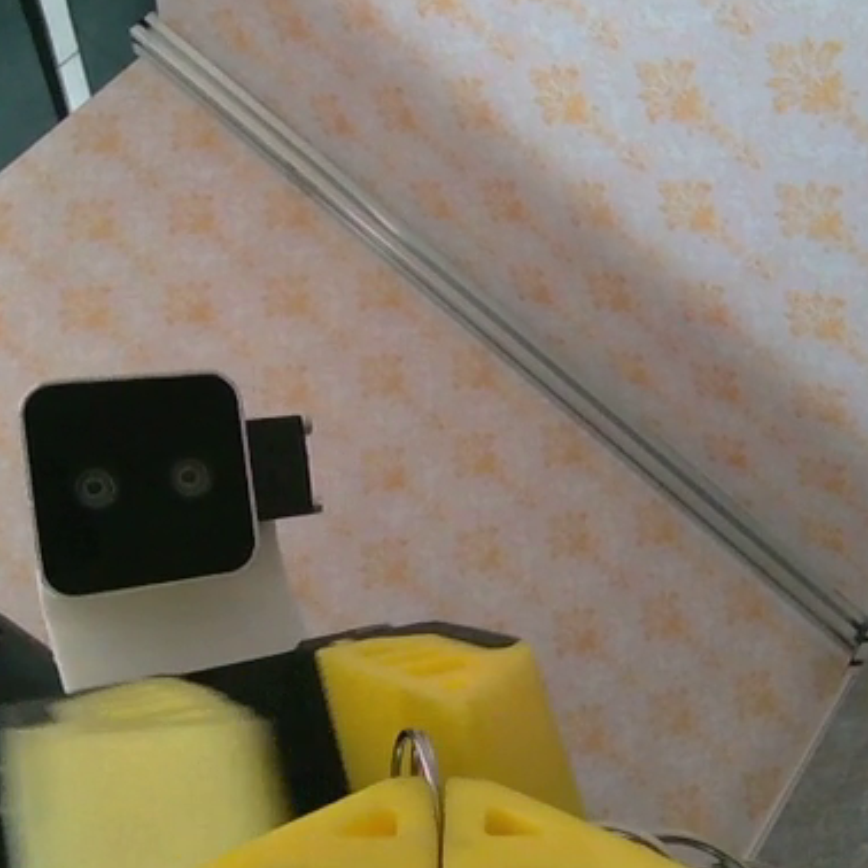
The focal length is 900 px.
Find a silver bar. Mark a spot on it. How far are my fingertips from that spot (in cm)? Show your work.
Where the fingertips would meet: at (451, 821), depth: about 9.3 cm
Silver bar: at (159, 44), depth: about 89.0 cm
Forward = object depth - fingertip depth = 89.0 - 9.3 = 79.7 cm
Right of the fingertips: about -28.8 cm
Down from the fingertips: about -47.4 cm
Distance = sqrt(forward^2 + right^2 + down^2) = sqrt(79.7^2 + (-28.8)^2 + (-47.4)^2) = 97.1 cm
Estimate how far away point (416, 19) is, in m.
0.674
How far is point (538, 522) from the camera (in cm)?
89.1
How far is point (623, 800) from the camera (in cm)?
84.7
